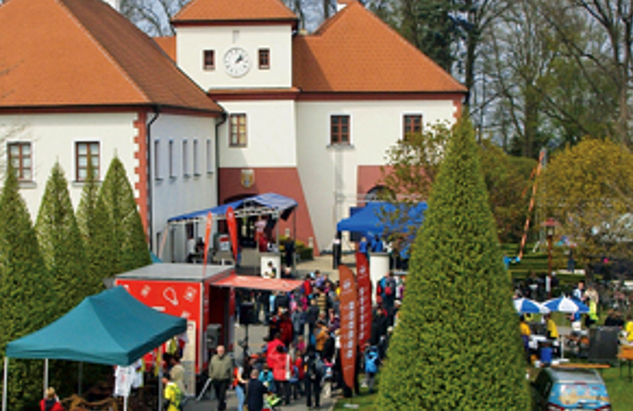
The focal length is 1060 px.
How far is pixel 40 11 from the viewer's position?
40165mm

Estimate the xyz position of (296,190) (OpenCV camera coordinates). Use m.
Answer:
(-0.87, -0.69, 49.02)

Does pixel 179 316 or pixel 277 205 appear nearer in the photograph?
pixel 179 316

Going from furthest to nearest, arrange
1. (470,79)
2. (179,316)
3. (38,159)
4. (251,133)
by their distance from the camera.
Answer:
(470,79), (251,133), (38,159), (179,316)

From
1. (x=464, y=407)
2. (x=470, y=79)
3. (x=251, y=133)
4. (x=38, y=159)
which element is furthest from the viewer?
(x=470, y=79)

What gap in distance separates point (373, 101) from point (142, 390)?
2934 centimetres

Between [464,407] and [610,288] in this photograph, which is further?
[610,288]

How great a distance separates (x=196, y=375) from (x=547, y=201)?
18690 mm

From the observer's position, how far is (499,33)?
66.6m

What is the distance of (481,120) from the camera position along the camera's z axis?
68158mm

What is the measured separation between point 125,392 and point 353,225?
19.3 meters

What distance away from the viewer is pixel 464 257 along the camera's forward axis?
18.4 metres

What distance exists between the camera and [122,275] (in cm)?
2586

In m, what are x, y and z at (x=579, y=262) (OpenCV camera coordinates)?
(9.75, 2.09, 38.86)

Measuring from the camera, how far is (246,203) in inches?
1687

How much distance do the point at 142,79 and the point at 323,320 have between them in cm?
1385

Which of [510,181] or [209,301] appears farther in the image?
[510,181]

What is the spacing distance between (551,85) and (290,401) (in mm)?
43918

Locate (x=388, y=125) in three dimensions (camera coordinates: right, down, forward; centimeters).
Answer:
(344, -382, 5048)

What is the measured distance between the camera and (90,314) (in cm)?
2129

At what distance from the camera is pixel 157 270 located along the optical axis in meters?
25.7

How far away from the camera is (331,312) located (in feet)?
101

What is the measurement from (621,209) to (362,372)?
13201 mm
